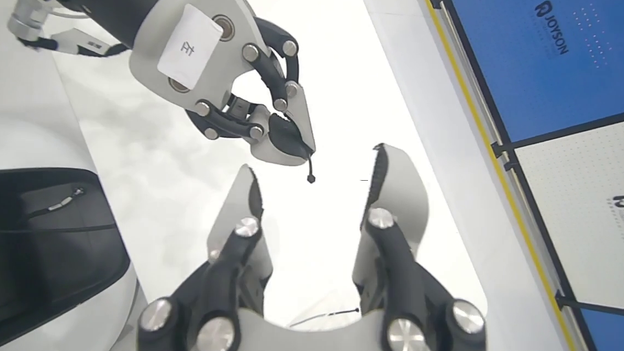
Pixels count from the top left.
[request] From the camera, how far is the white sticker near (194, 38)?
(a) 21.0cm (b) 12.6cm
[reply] b
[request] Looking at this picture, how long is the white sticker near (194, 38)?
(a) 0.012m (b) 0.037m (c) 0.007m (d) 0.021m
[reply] b
